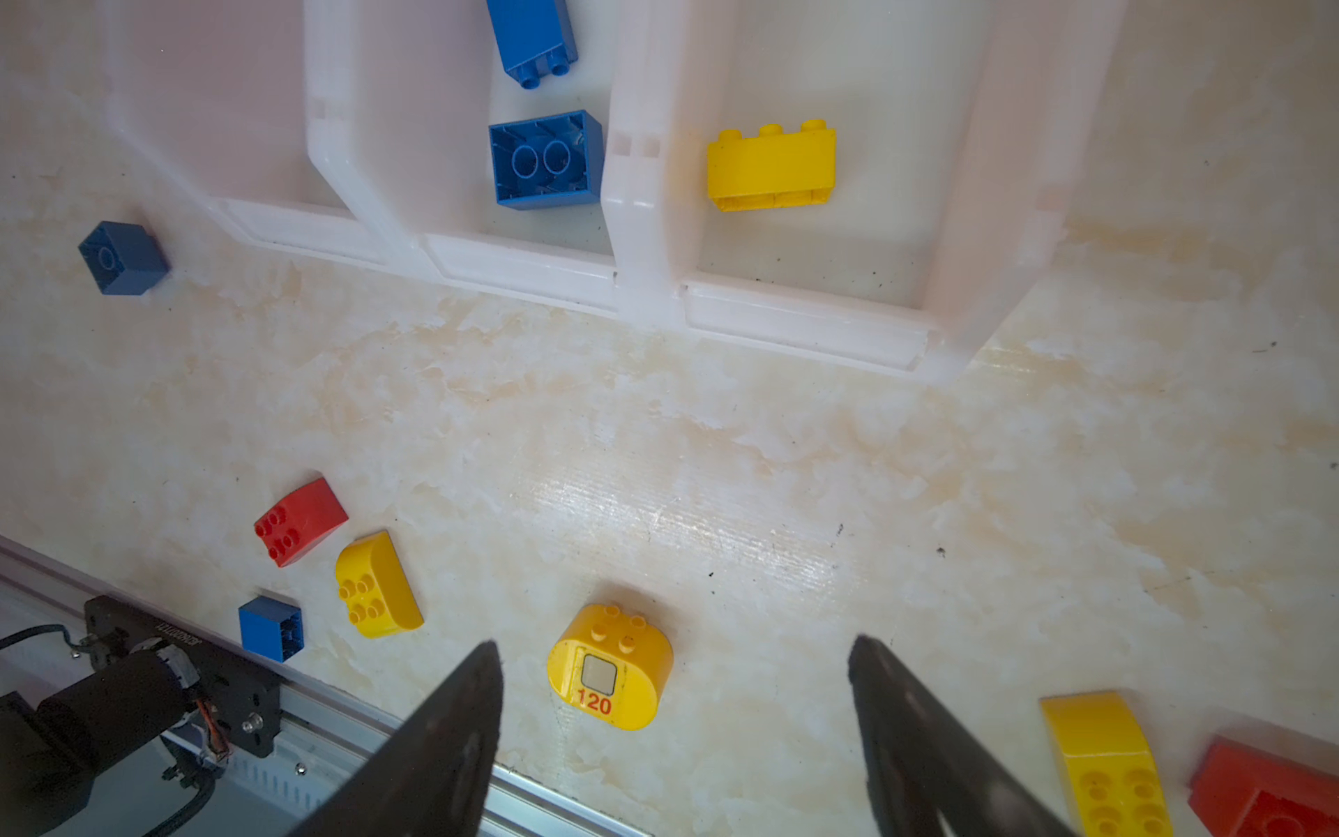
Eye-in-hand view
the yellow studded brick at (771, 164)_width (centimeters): 5
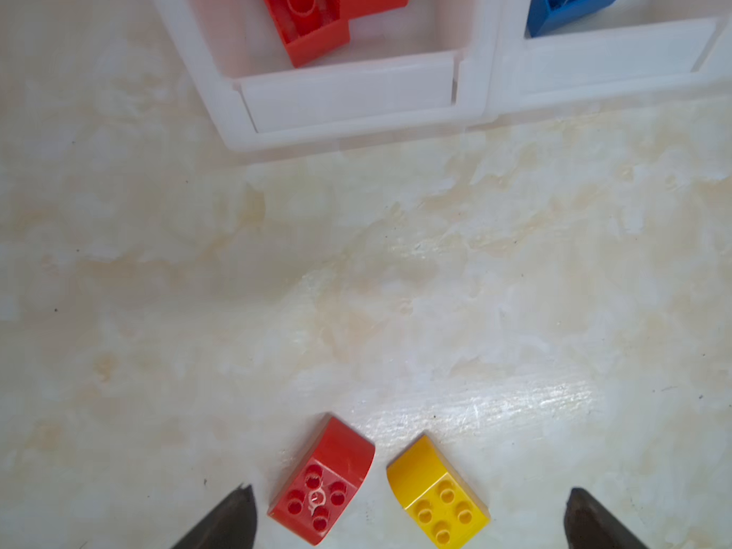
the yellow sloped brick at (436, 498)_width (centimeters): 3
